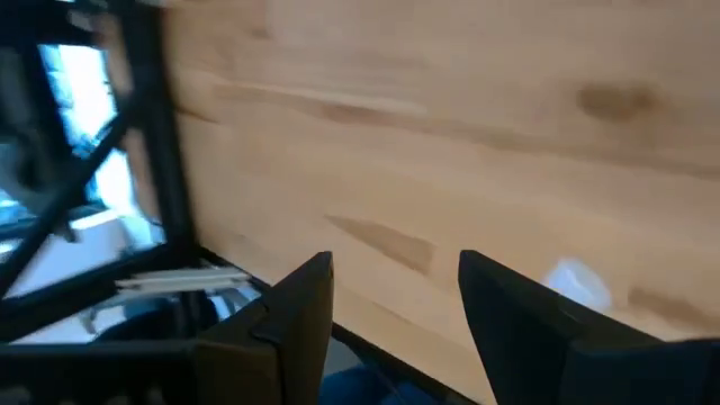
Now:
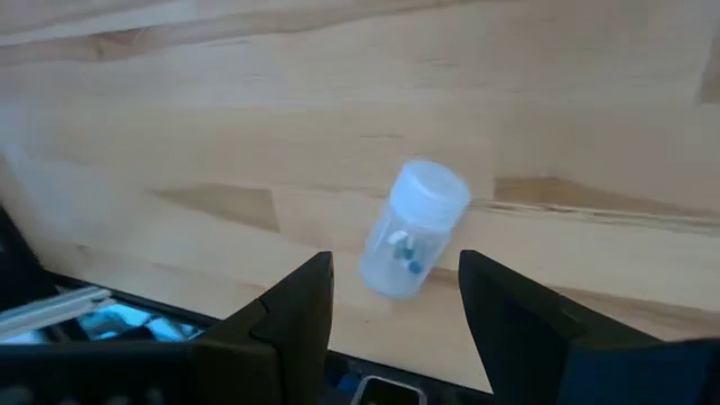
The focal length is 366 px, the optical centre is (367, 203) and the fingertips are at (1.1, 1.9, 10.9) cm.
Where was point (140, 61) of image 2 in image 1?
[361, 128]
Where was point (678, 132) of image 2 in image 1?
out of view
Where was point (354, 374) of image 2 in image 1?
[448, 402]
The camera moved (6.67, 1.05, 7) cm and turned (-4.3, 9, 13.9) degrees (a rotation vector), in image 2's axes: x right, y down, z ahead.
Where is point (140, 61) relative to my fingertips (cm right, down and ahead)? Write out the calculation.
In image 1: (361, 128)
Lens distortion: small
Corrected for the turn = (361, 128) rotated by (4.3, -9, -13.9) degrees = (281, 108)
Shift in x = 281 - 140 = 141 px
Pixels from centre = 281 - 367 = -86 px
Depth = (focal length * move right - pixels from centre * move ahead) / shift = (366 * 6.67 - (-86) * 7) / 141 = (2441.22 - (-602)) / 141 = 3043.22 / 141 = 21.6 cm
Right of the camera ~ -13.6 cm
Down from the camera ~ -8.5 cm
From the fingertips = (right, down, depth) - fingertips = (-13.6, -8.5, 21.6) - (1.1, 1.9, 10.9) = (-14.7, -10.4, 10.7) cm
If I closed now, would that point be between the fingertips? no
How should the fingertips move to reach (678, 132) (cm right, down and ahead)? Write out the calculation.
In image 1: out of view, so can't triangulate
Depth ~ 12.7 cm
Right of the camera ~ 11.0 cm
Down from the camera ~ -2.5 cm
From the fingertips = (right, down, depth) - fingertips = (11.0, -2.5, 12.7) - (1.1, 1.9, 10.9) = (9.9, -4.4, 1.8) cm
If I closed now, would that point be between the fingertips? no
